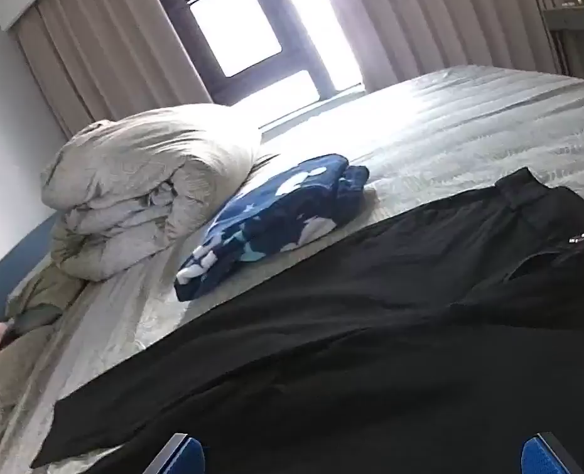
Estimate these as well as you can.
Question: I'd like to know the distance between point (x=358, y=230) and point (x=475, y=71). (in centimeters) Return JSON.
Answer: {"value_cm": 104.3}

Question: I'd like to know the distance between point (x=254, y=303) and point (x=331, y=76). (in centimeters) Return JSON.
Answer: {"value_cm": 224.9}

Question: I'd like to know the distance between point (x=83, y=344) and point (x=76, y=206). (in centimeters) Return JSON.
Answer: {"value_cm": 52.3}

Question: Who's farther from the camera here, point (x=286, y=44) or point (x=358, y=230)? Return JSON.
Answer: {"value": "point (x=286, y=44)"}

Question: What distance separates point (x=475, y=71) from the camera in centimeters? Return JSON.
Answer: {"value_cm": 117.6}

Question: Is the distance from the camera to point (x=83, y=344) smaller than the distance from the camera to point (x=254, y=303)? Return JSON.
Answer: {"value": false}

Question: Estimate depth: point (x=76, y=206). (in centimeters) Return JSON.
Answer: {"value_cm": 105.0}

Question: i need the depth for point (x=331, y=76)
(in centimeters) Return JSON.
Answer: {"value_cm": 237.3}

